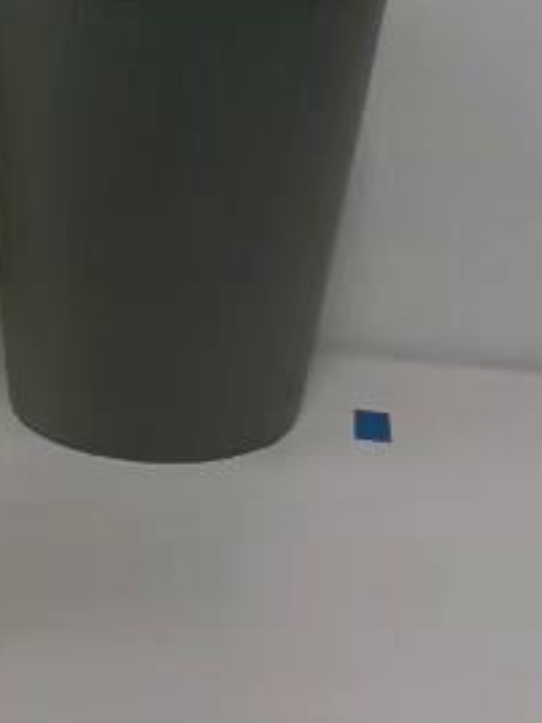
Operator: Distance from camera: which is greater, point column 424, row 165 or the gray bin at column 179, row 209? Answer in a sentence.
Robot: Of the two, point column 424, row 165 and the gray bin at column 179, row 209, the farther is point column 424, row 165.
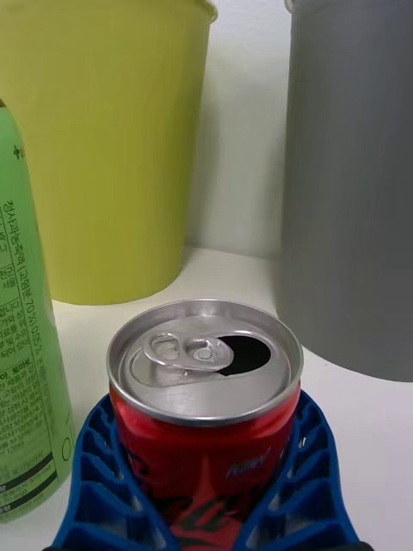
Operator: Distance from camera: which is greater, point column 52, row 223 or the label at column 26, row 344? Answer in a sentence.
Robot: Of the two, point column 52, row 223 and the label at column 26, row 344, the farther is point column 52, row 223.
